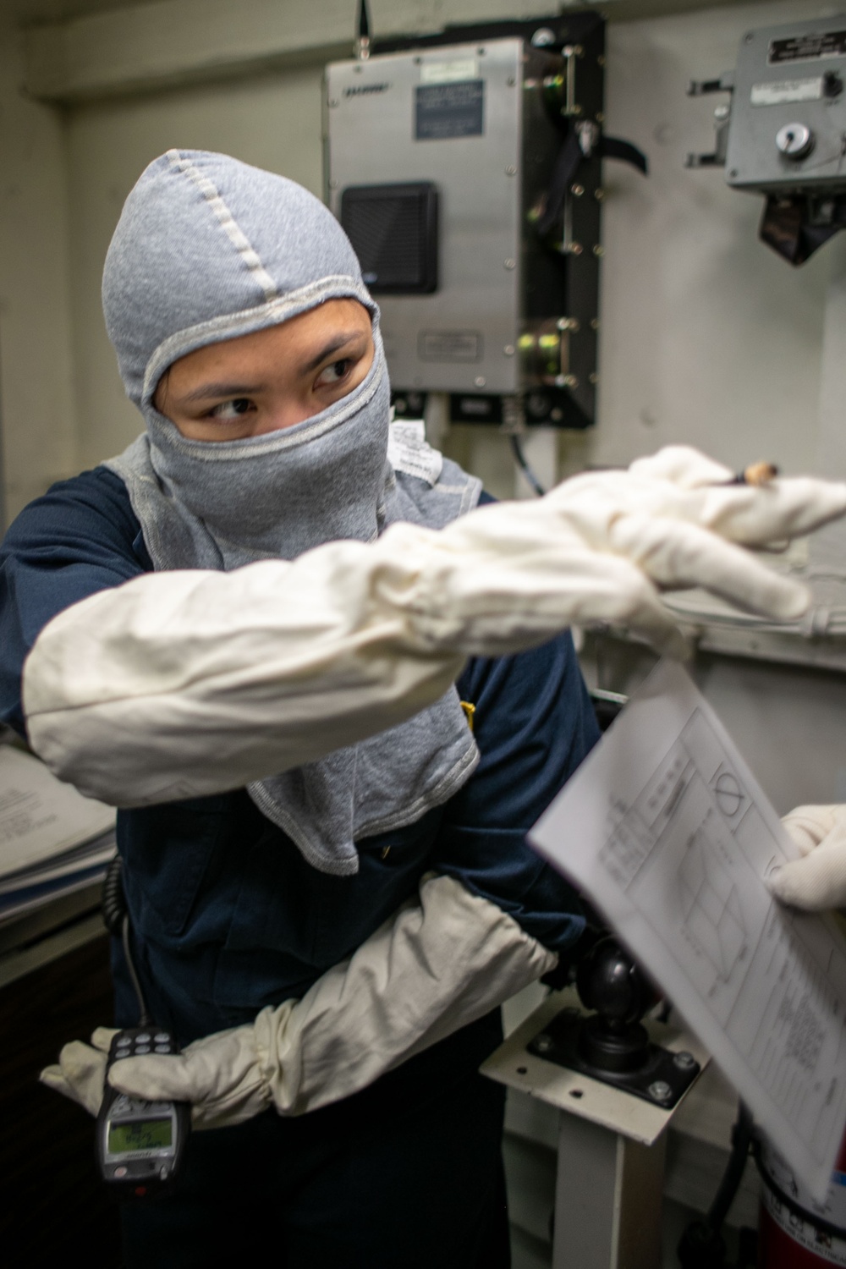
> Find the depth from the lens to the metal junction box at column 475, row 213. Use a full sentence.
The distance between the camera and the metal junction box at column 475, row 213 comes out to 142.1 cm.
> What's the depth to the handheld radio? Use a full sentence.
The handheld radio has a depth from the camera of 101.2 cm.
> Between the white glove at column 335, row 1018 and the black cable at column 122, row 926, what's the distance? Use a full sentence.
The distance from the white glove at column 335, row 1018 to the black cable at column 122, row 926 is 22.5 cm.
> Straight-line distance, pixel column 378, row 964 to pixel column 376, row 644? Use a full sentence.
distance from pixel column 378, row 964 to pixel column 376, row 644 is roughly 38.8 cm
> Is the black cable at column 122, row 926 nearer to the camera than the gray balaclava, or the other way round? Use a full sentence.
Between the black cable at column 122, row 926 and the gray balaclava, the nearer to the camera turns out to be the gray balaclava.
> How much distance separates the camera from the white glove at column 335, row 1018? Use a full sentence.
The depth at the white glove at column 335, row 1018 is 101.3 cm.
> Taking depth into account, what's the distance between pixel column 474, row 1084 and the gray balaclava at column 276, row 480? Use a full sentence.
A string stretched from pixel column 474, row 1084 to the gray balaclava at column 276, row 480 would measure 53.7 cm.
